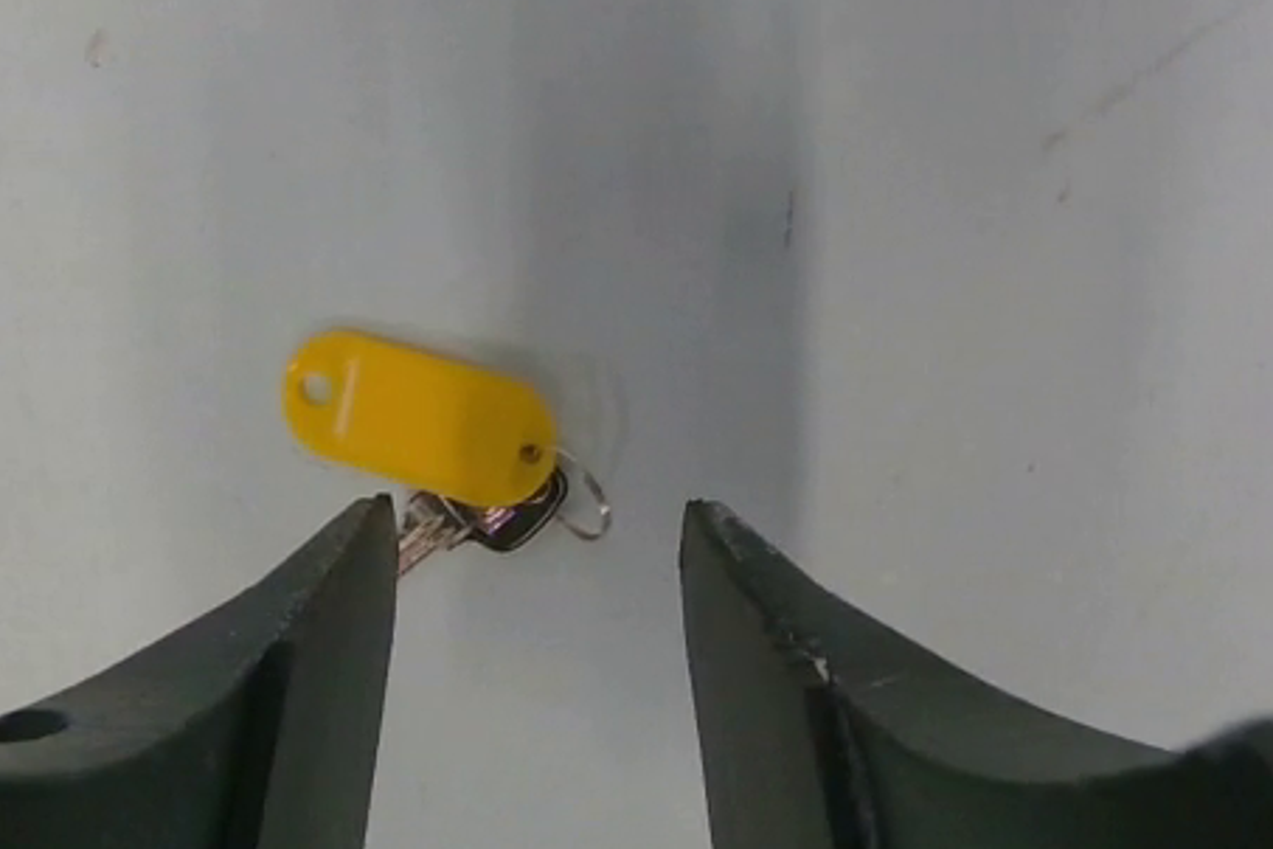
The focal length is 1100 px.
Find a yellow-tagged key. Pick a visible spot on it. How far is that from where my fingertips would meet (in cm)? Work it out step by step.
Where the fingertips would meet: at (537, 525), depth ≈ 14.9 cm
Yellow-tagged key: at (436, 423), depth ≈ 18.1 cm
Ahead = object depth - fingertip depth = 18.1 - 14.9 = 3.2 cm
Right of the fingertips ≈ -1.7 cm
Down from the fingertips ≈ -1.3 cm
Distance = sqrt(ahead^2 + right^2 + down^2) = sqrt(3.2^2 + (-1.7)^2 + (-1.3)^2) = 3.8 cm
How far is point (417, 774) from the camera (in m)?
0.201
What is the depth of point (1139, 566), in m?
0.170
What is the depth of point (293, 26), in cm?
17.9
